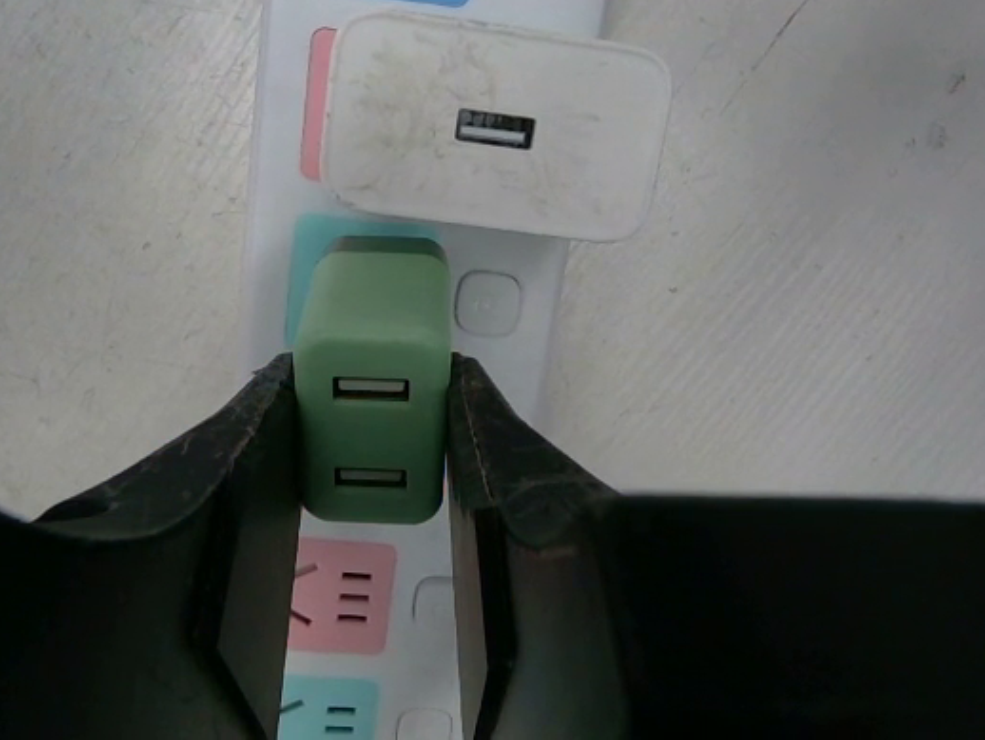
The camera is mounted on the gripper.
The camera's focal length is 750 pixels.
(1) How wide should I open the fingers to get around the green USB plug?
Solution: 25 millimetres
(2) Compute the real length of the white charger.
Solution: 53 millimetres
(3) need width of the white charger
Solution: 31 millimetres
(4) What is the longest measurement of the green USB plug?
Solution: 56 millimetres
